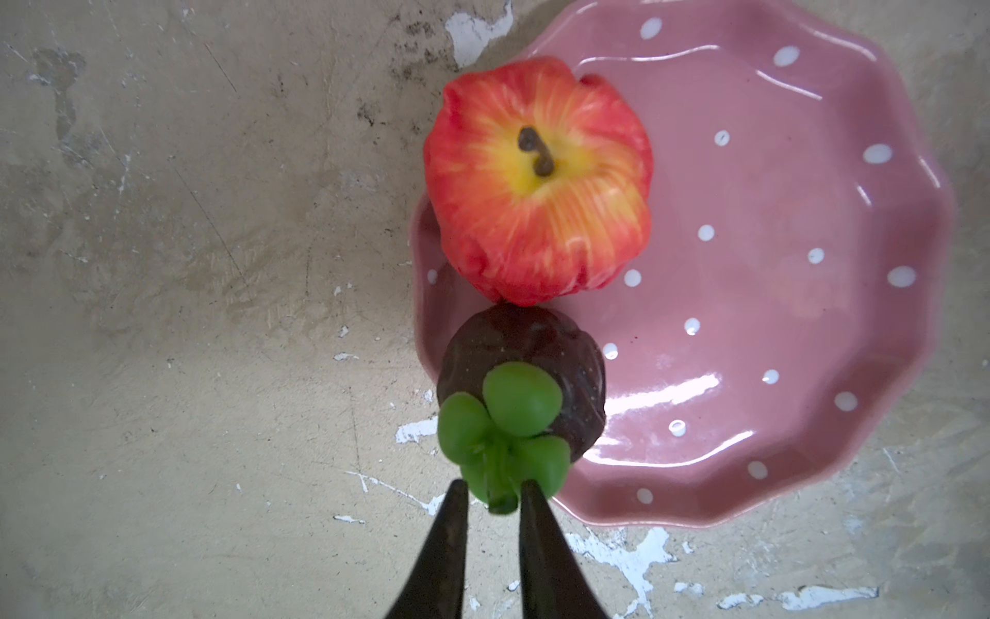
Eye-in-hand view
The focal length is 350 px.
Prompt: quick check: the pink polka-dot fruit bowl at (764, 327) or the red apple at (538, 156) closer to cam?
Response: It looks like the red apple is nearer.

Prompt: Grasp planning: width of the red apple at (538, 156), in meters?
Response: I'd say 0.057 m.

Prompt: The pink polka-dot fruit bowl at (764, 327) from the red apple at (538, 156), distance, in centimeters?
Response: That's roughly 12.6 cm.

